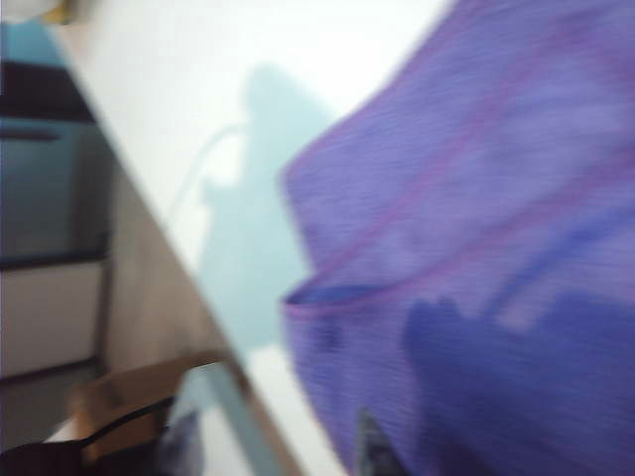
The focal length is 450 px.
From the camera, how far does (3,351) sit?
3.081m

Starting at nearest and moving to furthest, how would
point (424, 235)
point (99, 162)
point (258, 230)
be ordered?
point (424, 235) < point (258, 230) < point (99, 162)

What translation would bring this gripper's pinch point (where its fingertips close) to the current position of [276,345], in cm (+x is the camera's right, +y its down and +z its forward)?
(-1.6, 2.0, 14.3)

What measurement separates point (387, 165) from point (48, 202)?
3.310m

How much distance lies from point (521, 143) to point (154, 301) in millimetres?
2488

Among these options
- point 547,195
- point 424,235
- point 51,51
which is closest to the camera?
point 547,195

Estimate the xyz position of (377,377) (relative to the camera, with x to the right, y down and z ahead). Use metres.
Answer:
(0.019, 0.048, 0.154)

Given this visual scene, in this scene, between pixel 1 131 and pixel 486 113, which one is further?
pixel 1 131

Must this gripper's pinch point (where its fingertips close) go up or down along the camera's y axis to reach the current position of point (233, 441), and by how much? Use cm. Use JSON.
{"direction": "down", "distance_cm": 10.3}

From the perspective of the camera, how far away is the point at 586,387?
109 millimetres

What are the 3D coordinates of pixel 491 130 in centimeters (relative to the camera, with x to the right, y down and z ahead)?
(4.3, -2.7, 11.7)

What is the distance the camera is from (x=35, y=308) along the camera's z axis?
3052 millimetres

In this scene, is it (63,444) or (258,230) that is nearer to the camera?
(258,230)

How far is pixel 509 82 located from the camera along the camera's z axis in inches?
4.50

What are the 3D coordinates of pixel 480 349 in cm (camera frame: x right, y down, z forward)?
(4.5, 3.2, 13.0)

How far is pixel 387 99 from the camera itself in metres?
0.144

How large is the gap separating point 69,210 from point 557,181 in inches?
133.30

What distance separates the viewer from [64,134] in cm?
278.9

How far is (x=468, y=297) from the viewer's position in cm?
13.1

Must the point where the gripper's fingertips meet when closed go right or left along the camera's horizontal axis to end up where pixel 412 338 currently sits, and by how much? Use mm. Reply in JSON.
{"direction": "right", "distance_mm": 38}

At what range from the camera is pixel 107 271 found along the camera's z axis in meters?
3.115

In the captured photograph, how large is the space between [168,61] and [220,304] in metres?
0.181

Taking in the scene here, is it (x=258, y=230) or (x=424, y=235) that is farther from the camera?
(x=258, y=230)

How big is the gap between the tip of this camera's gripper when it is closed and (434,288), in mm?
66

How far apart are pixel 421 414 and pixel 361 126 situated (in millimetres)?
96

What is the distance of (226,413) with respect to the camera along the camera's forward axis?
0.325 metres

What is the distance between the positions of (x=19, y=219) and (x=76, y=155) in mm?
548
